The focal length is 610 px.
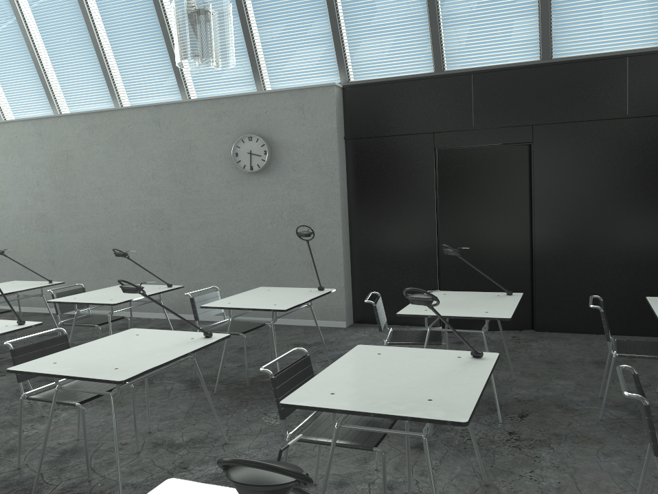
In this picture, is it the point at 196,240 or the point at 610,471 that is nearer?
the point at 610,471

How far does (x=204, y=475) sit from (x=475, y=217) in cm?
372

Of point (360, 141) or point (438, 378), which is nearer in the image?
point (438, 378)

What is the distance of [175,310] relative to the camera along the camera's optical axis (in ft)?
23.8

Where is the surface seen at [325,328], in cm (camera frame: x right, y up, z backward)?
(-4, -86, -647)

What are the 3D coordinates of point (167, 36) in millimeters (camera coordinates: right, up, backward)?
(-1806, 2364, -6825)

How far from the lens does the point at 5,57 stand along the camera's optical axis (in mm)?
7768

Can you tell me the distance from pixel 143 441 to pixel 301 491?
114 inches

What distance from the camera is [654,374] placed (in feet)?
14.7

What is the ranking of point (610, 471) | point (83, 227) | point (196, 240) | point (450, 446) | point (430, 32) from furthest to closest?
1. point (83, 227)
2. point (196, 240)
3. point (430, 32)
4. point (450, 446)
5. point (610, 471)

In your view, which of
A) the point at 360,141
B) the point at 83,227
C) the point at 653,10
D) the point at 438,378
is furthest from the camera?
the point at 83,227

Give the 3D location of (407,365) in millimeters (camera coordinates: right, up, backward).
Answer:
(348, -525, -2695)

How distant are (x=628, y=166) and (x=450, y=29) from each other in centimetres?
207

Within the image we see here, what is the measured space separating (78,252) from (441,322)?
15.1 ft

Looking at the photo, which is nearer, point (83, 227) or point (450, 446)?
point (450, 446)

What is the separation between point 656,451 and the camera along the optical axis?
82.4 inches

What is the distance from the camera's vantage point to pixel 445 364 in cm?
269

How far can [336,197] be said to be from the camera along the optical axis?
631cm

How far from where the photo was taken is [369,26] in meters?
6.08

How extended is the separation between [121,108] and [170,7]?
132 centimetres

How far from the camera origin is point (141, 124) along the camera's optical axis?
23.4 ft

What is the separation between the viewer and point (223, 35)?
144 inches

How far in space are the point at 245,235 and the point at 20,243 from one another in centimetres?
341
